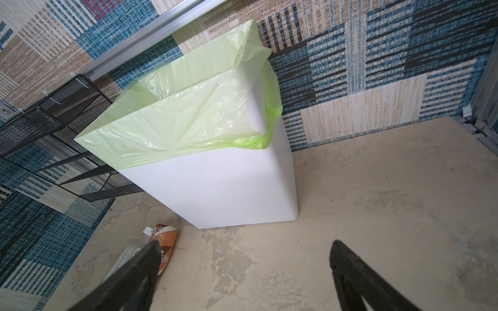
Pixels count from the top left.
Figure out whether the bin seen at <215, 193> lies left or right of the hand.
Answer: Left.
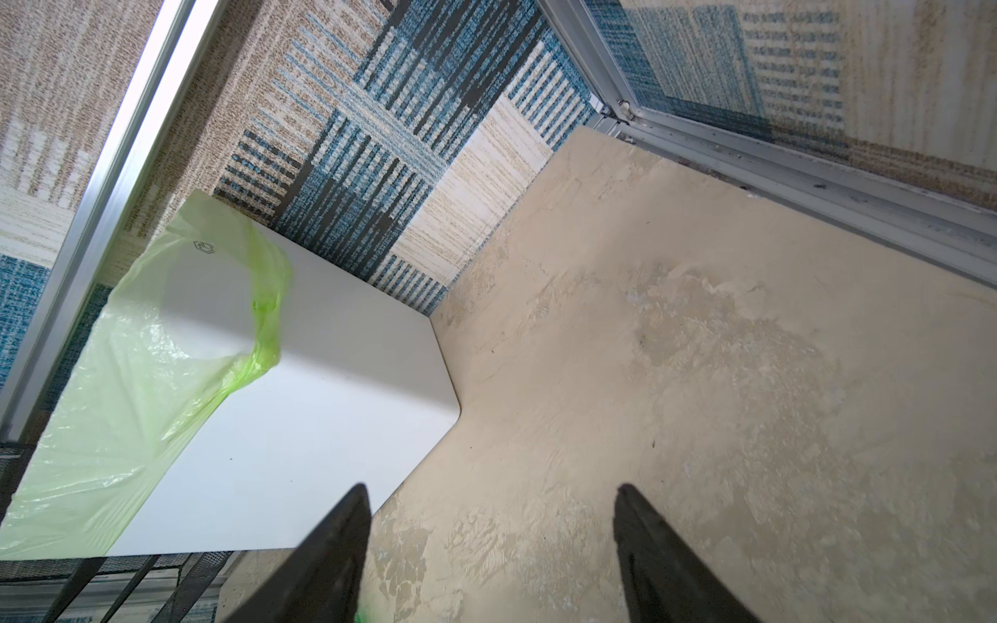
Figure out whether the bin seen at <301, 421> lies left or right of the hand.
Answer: Left.
